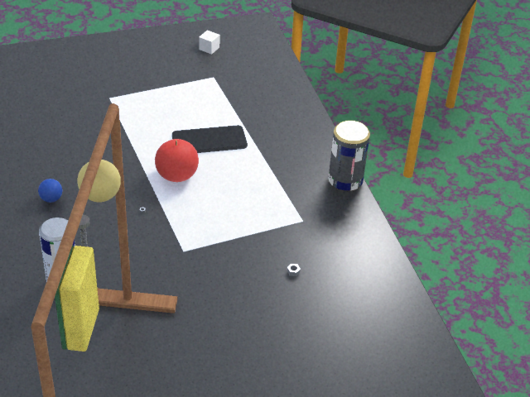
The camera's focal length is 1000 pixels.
Prompt: Depth estimate for the sponge at 77,299, please.
Response: Roughly 1.15 metres.

Prompt: Depth order question: does the ball at 103,182 come after the phone at 214,138 going away from the camera? Write 1 for yes and 0 for no.
Response: 0

Prompt: Is the distance from the camera to the spot at pixel 396,251 smaller than the distance from the camera to the spot at pixel 368,98? Write 1 for yes and 0 for no.
Response: 1

